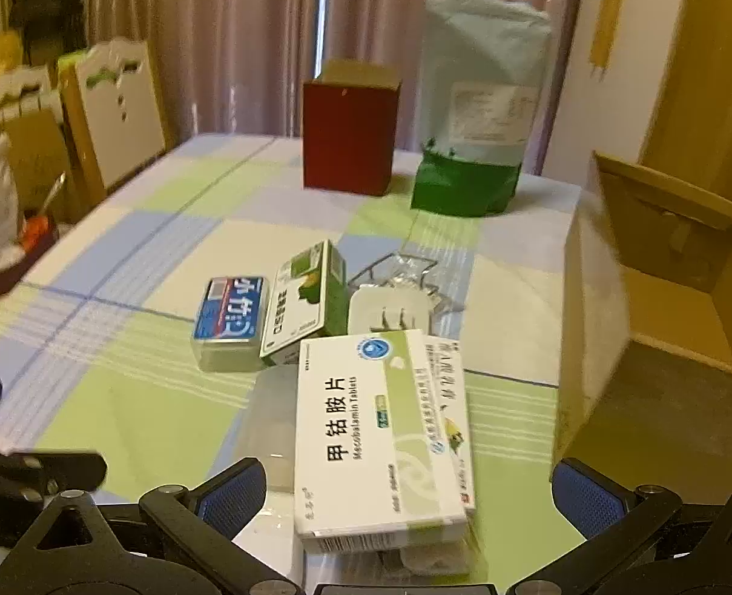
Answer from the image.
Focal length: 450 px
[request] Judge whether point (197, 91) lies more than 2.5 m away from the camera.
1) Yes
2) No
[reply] 2) No
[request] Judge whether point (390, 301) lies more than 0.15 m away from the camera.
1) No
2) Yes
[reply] 2) Yes
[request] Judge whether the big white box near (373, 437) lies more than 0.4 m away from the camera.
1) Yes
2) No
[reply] 2) No
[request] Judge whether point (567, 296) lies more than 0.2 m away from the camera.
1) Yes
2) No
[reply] 1) Yes
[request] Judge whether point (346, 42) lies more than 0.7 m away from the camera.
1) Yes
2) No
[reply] 1) Yes
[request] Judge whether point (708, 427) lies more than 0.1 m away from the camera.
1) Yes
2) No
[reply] 1) Yes
